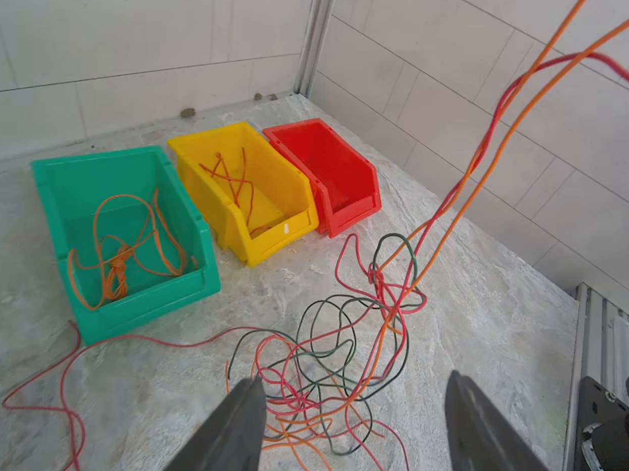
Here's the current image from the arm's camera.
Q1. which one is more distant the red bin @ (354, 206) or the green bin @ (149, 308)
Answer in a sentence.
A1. Measured from the camera, the farther of the red bin @ (354, 206) and the green bin @ (149, 308) is the red bin.

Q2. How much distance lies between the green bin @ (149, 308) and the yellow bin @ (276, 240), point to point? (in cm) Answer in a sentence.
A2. The vector from the green bin @ (149, 308) to the yellow bin @ (276, 240) has a length of 14.5 cm.

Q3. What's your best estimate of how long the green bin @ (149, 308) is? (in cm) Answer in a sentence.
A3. Measured along its longest side, the green bin @ (149, 308) is about 18.1 cm.

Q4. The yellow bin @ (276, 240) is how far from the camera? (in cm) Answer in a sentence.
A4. The distance from the camera to the yellow bin @ (276, 240) is 41.6 cm.

